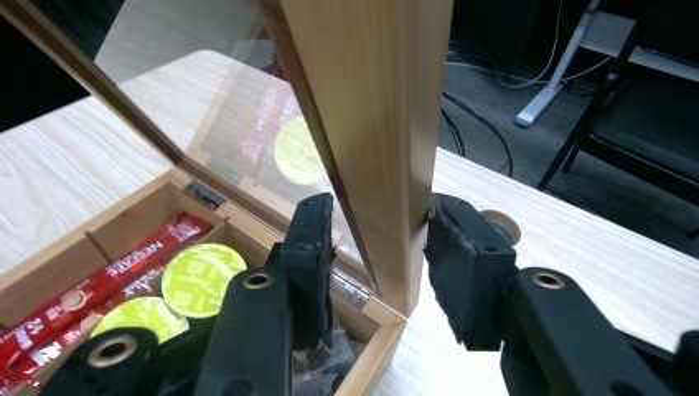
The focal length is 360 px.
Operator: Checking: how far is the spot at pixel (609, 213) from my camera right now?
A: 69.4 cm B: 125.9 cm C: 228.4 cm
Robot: B: 125.9 cm
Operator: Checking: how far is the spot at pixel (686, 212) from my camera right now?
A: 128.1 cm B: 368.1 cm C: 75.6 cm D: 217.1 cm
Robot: A: 128.1 cm
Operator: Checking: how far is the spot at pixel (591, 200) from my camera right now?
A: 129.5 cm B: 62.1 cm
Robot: A: 129.5 cm
